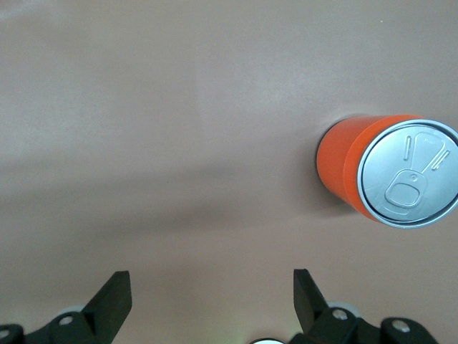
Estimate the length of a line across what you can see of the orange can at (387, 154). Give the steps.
True span ≈ 16.8 cm
Endpoints: (387, 116), (387, 223)
Apparent span = 223 - 116 = 107 px
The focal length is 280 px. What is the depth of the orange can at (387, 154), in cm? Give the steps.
Distance = focal length * true span / apparent span = 280 * 16.8 / 107 = 44.0 cm
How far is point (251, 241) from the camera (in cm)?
65.8
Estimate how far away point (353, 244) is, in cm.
64.8
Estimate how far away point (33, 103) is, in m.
0.61
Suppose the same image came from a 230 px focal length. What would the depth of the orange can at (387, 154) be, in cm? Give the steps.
Distance = focal length * true span / apparent span = 230 * 16.8 / 107 = 36.1 cm
